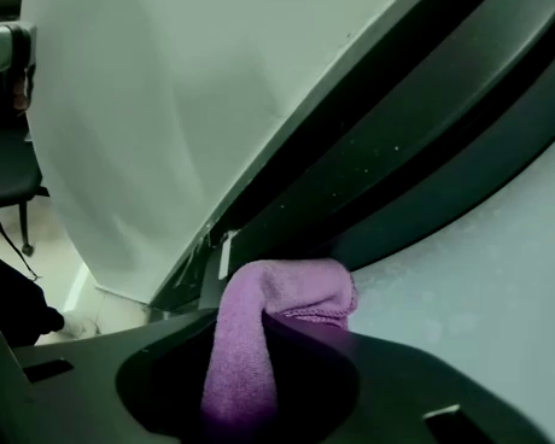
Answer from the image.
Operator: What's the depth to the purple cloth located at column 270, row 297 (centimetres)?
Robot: 10.2
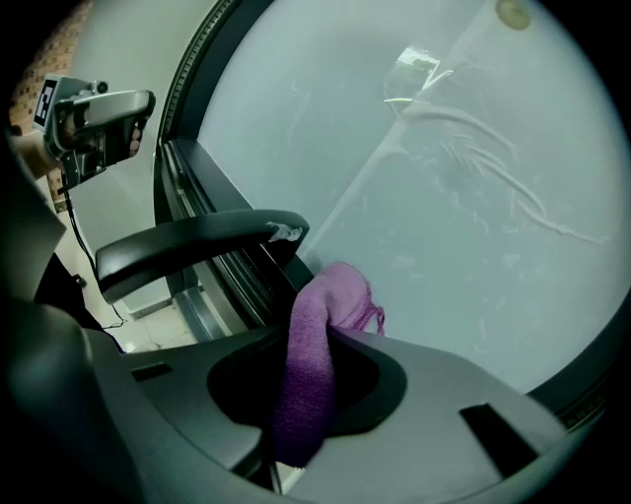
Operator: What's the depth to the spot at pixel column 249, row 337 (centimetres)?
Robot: 7.4
